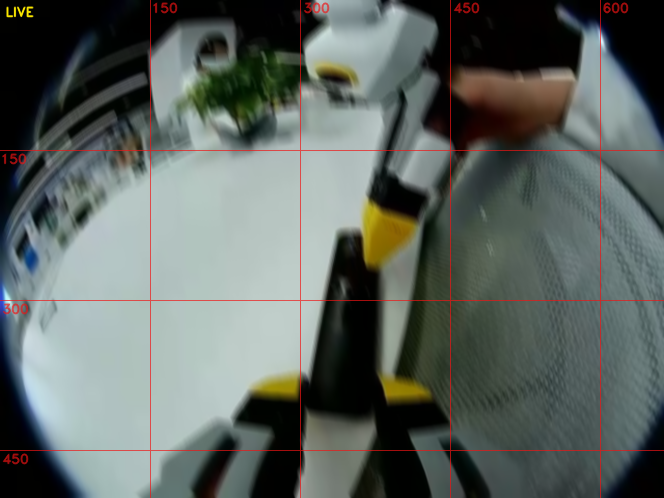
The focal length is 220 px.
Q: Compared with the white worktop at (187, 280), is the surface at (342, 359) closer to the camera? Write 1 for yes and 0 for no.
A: 1
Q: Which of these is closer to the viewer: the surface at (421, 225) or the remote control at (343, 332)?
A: the remote control at (343, 332)
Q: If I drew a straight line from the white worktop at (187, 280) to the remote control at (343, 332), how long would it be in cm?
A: Looks like 17.0 centimetres.
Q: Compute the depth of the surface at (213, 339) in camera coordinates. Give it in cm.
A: 14.4 centimetres from the camera.
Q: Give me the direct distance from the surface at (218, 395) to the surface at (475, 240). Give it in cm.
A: The distance is about 21.9 centimetres.
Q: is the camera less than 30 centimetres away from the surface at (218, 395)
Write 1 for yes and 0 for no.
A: 1
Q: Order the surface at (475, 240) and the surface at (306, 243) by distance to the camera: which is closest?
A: The surface at (475, 240), I think.
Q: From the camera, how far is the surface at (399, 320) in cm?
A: Depth: 15.3 centimetres.
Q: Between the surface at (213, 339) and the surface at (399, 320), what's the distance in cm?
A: Roughly 14.4 centimetres in a straight line.
